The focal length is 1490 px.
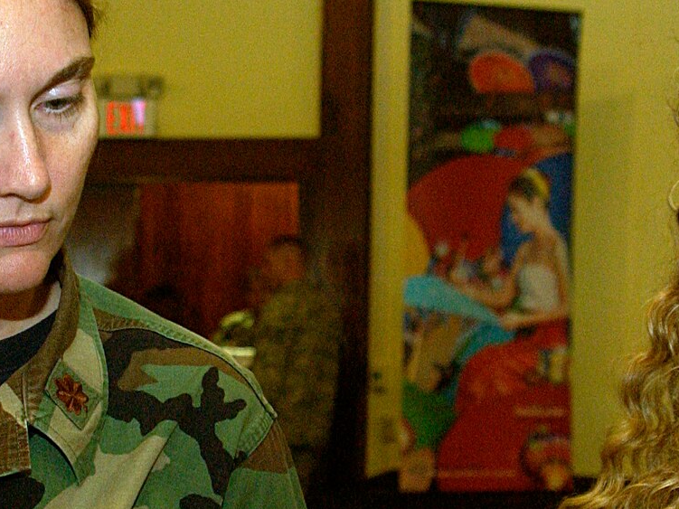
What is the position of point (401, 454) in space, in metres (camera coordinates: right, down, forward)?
(0.30, 0.95, 7.04)

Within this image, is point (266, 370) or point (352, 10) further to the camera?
point (352, 10)

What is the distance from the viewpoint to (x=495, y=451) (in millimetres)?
6849

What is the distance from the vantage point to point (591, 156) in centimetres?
748

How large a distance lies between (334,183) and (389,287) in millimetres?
590

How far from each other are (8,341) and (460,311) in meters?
5.72

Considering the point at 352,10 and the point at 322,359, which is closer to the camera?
the point at 322,359

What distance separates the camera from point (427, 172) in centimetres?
726

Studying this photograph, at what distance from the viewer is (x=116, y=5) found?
782 centimetres

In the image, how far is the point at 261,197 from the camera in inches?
300

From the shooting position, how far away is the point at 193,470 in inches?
54.6

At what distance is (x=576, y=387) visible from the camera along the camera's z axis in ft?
24.3

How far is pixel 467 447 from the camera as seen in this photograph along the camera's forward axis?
6900 mm

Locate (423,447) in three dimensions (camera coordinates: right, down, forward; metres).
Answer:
(0.39, 0.90, 6.93)

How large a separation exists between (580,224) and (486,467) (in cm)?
138

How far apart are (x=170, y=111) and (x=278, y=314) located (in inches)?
70.8

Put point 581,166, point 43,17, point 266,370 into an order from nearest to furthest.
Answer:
point 43,17 → point 266,370 → point 581,166

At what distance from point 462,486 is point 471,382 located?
0.50m

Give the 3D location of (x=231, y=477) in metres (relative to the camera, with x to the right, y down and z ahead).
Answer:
(-0.10, 0.21, 1.39)

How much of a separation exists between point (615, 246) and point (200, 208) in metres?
2.09

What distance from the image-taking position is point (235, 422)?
142 cm

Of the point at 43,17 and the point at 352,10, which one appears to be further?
the point at 352,10

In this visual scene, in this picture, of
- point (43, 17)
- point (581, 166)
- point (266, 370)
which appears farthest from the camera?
point (581, 166)
